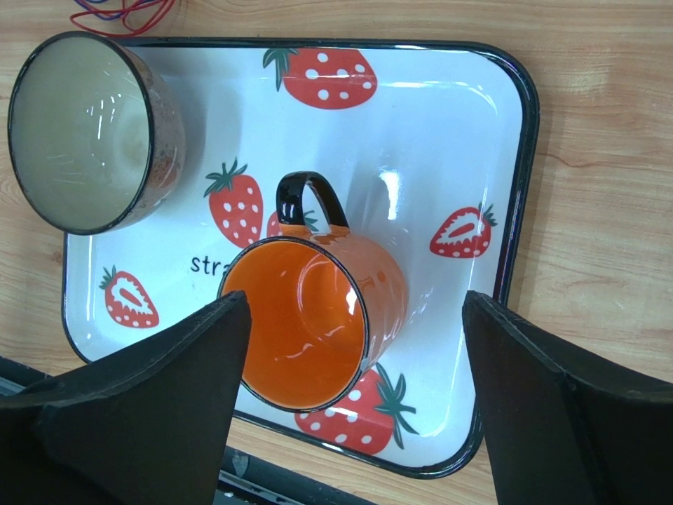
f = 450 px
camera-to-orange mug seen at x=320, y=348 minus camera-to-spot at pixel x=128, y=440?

0.22 meters

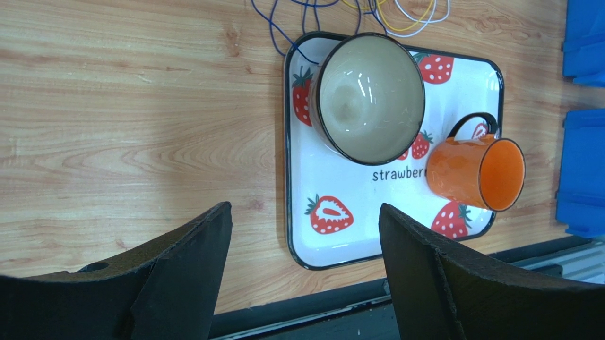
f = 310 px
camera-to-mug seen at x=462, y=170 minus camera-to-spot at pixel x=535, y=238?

-0.19 meters

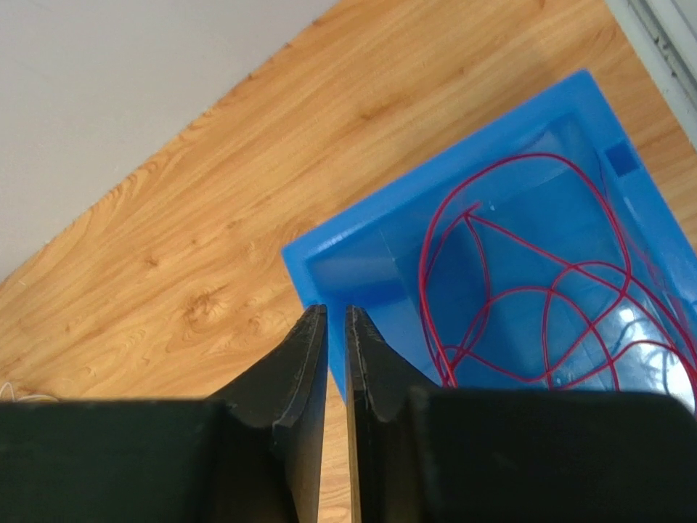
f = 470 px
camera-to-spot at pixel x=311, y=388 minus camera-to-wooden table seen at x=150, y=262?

-0.34 meters

